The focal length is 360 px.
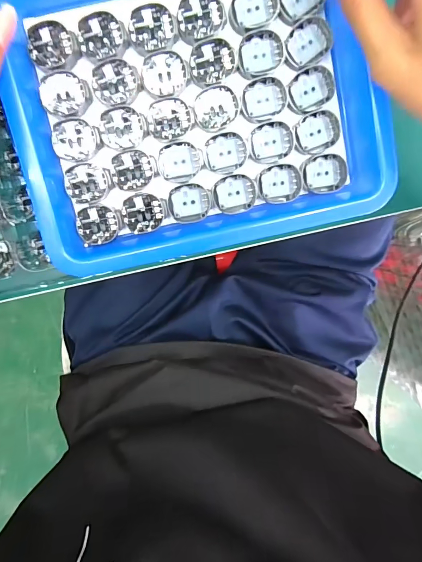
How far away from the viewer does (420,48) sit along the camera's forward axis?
16.5 cm

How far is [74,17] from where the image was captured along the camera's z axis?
0.188 metres

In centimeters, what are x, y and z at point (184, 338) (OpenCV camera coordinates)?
(-2.9, 6.1, 39.7)

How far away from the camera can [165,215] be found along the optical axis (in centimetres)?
22.7

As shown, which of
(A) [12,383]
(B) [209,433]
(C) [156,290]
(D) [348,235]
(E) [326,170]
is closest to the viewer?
(E) [326,170]

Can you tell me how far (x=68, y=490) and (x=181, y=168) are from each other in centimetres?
26.2

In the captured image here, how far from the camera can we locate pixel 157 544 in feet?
0.807

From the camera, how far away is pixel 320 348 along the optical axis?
1.300ft

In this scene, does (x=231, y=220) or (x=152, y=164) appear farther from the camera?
(x=231, y=220)

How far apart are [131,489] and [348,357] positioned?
0.245 metres

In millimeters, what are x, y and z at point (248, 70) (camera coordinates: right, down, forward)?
(23, -131, 210)

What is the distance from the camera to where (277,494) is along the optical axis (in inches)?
10.07

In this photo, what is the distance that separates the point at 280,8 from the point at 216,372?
0.984ft

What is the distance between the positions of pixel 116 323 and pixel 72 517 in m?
0.174

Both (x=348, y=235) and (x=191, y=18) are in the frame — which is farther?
(x=348, y=235)

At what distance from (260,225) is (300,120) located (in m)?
0.072

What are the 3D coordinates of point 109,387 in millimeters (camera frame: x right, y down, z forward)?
(-103, 106, 370)

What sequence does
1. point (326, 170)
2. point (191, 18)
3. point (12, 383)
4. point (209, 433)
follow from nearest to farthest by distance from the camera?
1. point (191, 18)
2. point (326, 170)
3. point (209, 433)
4. point (12, 383)

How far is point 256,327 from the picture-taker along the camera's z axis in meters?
0.402

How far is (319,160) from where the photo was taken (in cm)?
22.9

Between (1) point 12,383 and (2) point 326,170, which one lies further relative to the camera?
(1) point 12,383

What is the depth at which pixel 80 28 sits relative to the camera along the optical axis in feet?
0.630

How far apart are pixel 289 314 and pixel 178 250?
0.608ft
